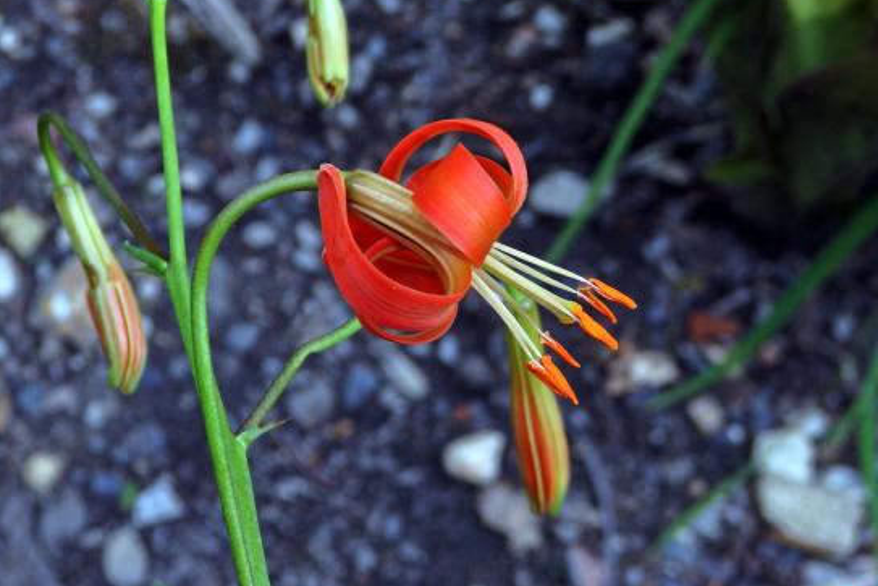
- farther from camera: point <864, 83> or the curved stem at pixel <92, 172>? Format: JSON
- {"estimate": "point <864, 83>"}
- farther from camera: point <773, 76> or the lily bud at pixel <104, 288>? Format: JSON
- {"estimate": "point <773, 76>"}
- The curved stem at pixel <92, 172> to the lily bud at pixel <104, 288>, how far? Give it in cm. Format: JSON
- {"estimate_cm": 3.1}
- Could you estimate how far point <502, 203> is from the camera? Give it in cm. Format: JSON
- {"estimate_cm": 28.6}
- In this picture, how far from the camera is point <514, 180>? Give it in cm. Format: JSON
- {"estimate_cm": 28.5}
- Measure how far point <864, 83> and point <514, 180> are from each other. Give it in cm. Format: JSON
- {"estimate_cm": 20.8}
